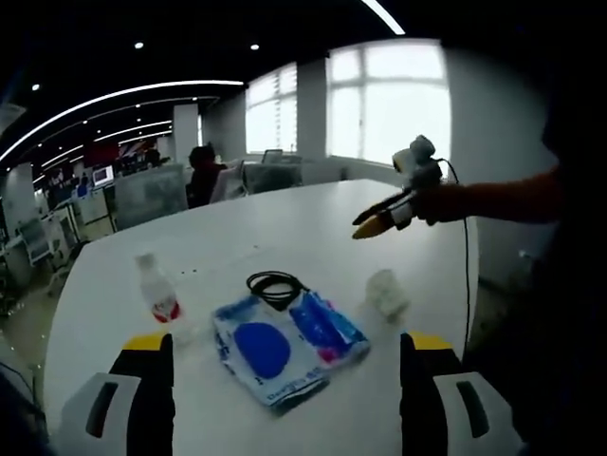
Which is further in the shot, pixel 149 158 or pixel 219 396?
pixel 149 158

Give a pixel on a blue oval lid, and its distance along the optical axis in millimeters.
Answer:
[263, 349], 281 millimeters

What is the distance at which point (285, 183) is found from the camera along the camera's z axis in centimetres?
158.8

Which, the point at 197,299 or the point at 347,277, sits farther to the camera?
the point at 347,277

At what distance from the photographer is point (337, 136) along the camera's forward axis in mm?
2676

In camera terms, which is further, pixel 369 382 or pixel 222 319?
pixel 222 319

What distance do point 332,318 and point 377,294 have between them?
0.441 ft

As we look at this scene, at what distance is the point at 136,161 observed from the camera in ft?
12.871

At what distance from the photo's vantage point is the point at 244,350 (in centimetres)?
27.8

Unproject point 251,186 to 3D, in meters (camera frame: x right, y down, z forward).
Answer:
(-0.364, -0.447, 1.632)

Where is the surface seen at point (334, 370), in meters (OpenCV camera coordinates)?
(0.060, 0.199, 0.255)

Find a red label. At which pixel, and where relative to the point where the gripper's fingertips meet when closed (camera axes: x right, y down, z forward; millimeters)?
(174,311), offset (-180, 57, 127)

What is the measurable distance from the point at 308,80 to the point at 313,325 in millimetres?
3618

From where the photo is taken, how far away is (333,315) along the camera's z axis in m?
0.303

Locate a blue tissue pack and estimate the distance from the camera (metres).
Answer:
(330,326), 0.292 metres

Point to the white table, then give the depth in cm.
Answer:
(285, 228), 72.5 cm

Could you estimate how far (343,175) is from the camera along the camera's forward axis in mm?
2745

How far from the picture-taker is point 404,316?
340 mm

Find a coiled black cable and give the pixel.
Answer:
[274, 285]

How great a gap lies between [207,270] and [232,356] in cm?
28.0

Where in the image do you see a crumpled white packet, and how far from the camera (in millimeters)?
[388,289], 359 millimeters

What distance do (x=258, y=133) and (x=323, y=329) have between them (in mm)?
4580

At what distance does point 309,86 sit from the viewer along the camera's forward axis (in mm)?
2632
